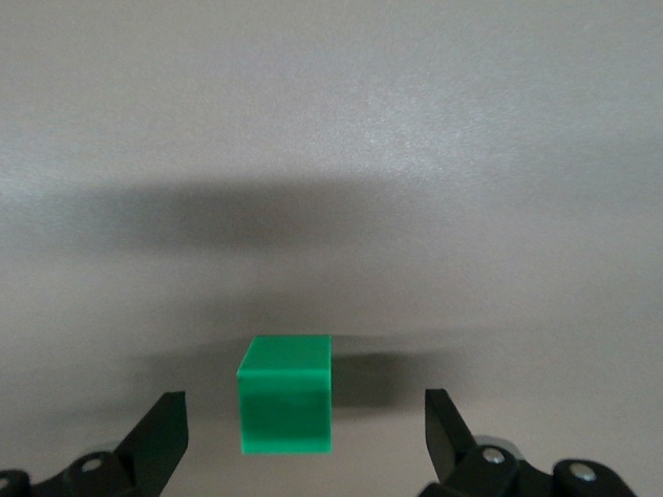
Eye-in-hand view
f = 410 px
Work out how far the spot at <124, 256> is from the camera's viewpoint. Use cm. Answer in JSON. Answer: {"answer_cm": 17.6}
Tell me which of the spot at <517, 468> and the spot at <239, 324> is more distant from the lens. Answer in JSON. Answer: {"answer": "spot at <239, 324>"}
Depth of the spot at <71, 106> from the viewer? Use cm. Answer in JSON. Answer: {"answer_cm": 16.5}
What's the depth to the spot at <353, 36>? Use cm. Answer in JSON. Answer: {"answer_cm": 15.9}
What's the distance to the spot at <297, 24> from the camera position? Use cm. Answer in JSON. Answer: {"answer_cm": 15.9}
